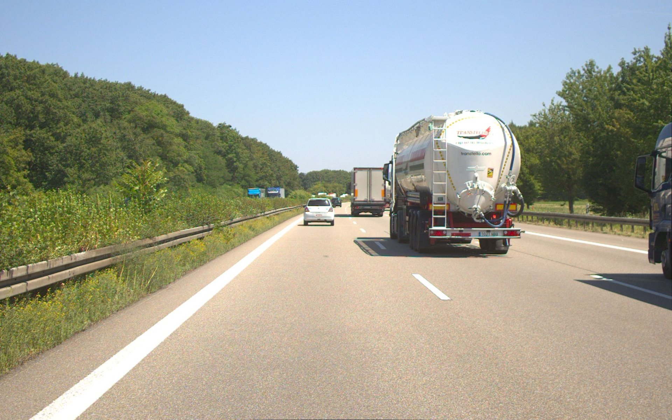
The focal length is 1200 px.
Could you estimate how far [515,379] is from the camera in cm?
1010

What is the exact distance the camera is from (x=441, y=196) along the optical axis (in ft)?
104

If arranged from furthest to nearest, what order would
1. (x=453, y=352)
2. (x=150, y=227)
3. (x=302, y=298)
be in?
(x=150, y=227) > (x=302, y=298) > (x=453, y=352)

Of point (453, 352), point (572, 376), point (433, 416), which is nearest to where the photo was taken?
point (433, 416)

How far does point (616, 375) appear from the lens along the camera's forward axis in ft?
33.9

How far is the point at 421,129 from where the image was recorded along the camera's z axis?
3690 centimetres

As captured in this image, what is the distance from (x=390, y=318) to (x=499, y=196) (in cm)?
1469

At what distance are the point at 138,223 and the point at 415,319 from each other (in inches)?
297

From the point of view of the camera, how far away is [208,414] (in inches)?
325

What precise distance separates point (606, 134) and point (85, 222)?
65574 mm

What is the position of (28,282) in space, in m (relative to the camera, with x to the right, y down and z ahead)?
(-3.38, 0.85, 13.28)

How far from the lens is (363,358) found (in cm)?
1128

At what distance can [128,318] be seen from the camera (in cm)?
1479

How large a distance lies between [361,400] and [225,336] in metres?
4.27

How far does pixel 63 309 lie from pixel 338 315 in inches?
146

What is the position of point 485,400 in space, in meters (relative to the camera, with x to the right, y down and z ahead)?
(1.13, 1.44, 8.93)

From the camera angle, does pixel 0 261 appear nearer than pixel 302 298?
Yes

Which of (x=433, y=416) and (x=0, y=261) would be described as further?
(x=0, y=261)

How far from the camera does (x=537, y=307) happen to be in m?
16.7

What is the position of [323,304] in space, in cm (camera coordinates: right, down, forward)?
(-15, 138, 1697)

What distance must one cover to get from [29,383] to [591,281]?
13977mm

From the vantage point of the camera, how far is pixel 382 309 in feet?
53.5
